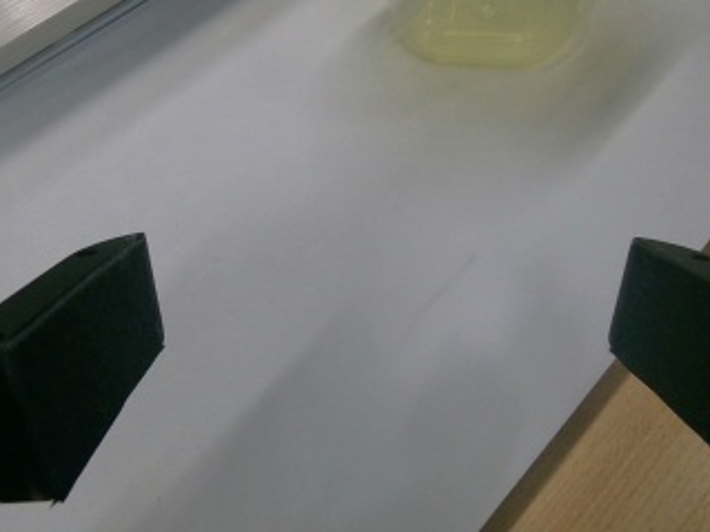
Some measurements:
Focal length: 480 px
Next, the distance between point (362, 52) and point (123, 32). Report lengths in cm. Measured in 3D, the distance from point (362, 52) to point (123, 32) is 11.7 cm.
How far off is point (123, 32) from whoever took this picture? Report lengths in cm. The distance from the camera to point (123, 32) is 22.2 cm.
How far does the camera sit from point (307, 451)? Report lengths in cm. The range from the camera to point (307, 451) is 11.9 cm.
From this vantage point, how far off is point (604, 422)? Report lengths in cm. The distance from the camera to point (604, 422) comes out to 12.9 cm.
